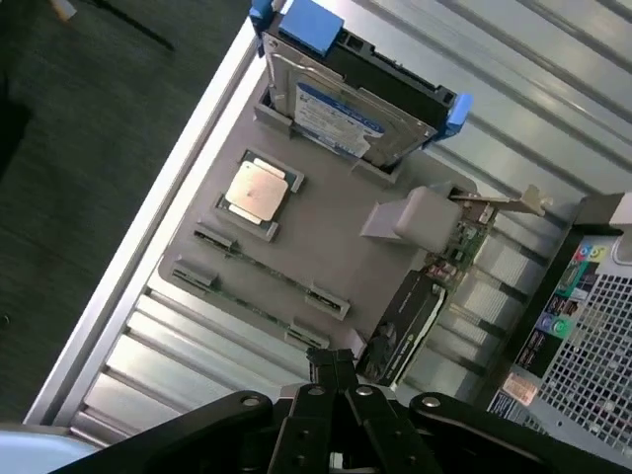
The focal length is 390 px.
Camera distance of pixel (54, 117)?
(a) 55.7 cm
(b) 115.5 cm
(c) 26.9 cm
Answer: b
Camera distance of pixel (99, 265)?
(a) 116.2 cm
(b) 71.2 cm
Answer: a
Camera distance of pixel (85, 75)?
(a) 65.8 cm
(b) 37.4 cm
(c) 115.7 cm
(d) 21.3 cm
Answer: c
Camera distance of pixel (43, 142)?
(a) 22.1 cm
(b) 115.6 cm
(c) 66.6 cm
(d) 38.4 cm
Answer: b
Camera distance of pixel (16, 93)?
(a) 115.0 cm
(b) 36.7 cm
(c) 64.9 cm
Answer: a
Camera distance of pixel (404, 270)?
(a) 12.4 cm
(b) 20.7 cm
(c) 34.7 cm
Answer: c
